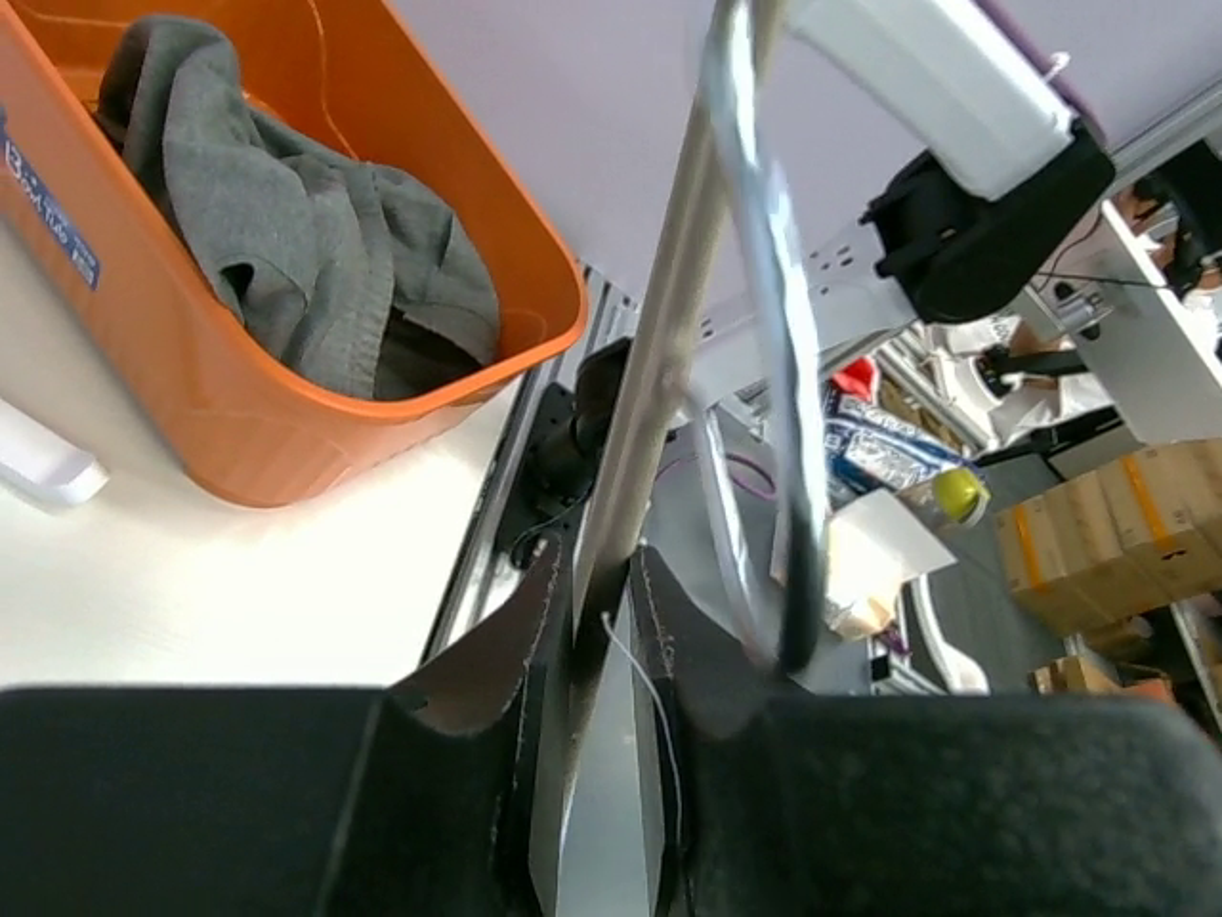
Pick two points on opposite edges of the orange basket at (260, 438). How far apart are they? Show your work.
Physical size ≈ 30.0 cm
Edges: (82, 318), (433, 67)
Size in the image = sqrt((433 - 82)^2 + (318 - 67)^2) = 432 px
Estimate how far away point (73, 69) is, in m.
0.514
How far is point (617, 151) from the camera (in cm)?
76.9
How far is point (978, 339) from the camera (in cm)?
150.2
